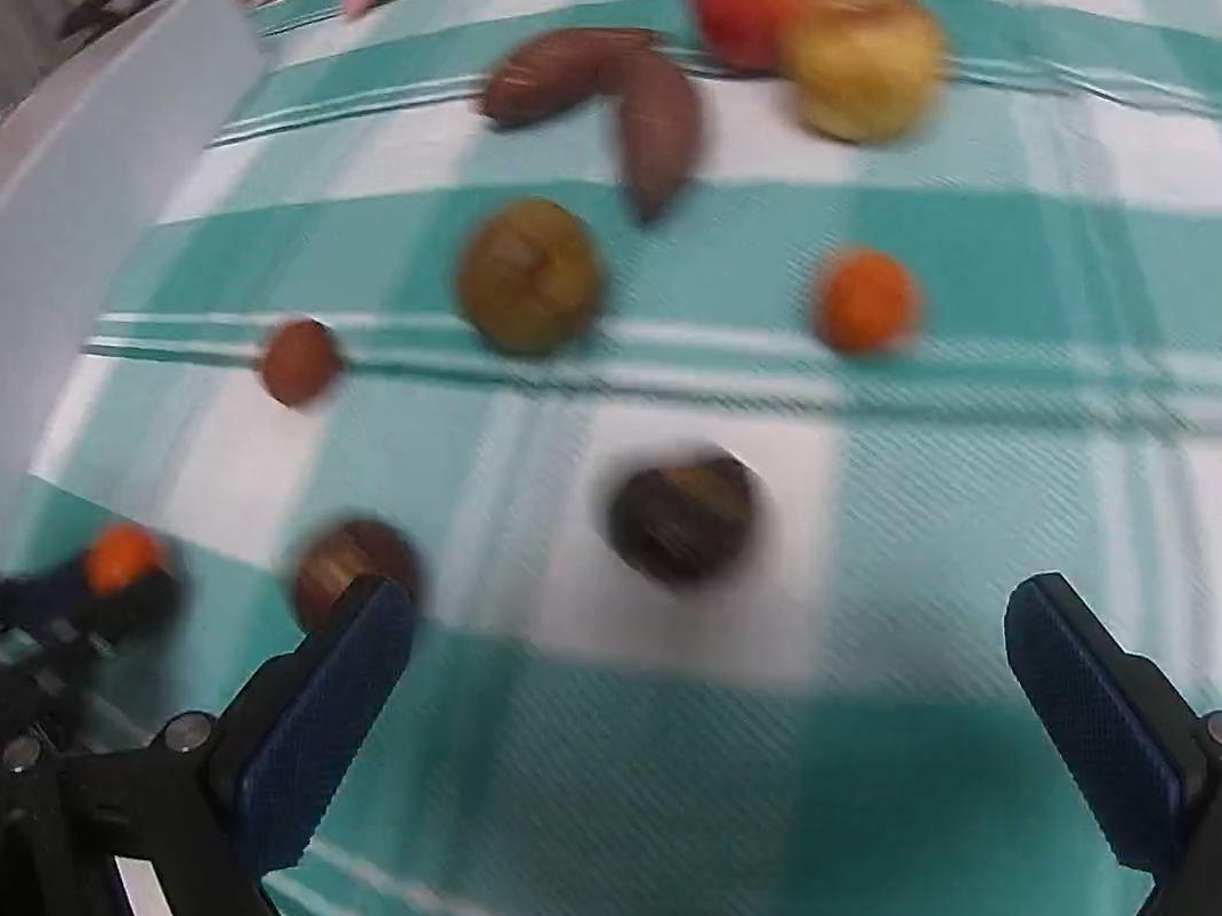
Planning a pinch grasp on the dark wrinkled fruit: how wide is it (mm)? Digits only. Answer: 36
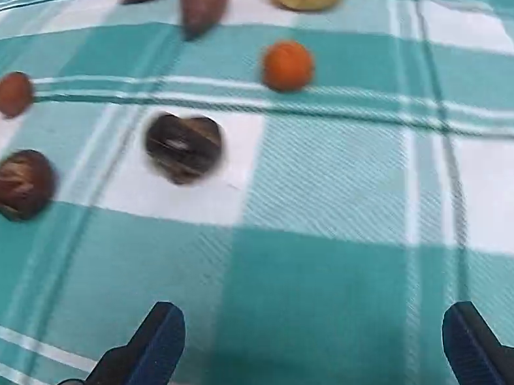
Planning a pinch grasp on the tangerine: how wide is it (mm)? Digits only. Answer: 32
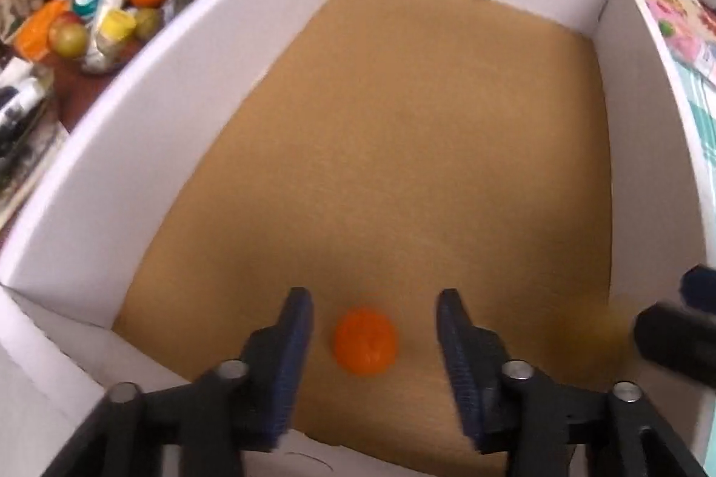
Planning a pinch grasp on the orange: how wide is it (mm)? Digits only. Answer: 34
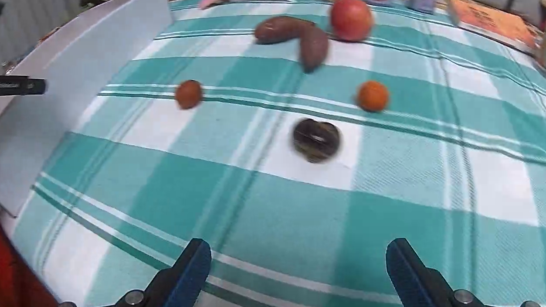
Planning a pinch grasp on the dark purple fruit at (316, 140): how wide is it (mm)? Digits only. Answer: 38
